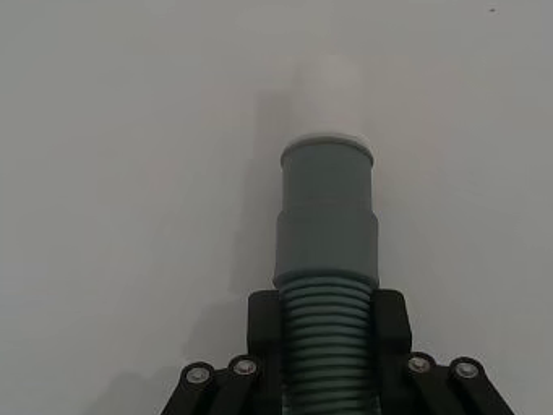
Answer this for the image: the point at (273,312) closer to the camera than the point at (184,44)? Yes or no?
yes
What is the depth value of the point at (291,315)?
The camera is 16.2 cm from the point at (291,315).
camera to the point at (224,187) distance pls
The point at (224,187) sits about 21.2 cm away.
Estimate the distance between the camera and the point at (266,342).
Somewhere near 15.3 cm.
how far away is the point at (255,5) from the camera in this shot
It's 24.2 cm away.
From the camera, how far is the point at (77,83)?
I'd say 23.0 cm.
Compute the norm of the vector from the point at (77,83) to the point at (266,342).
Roughly 12.8 cm.
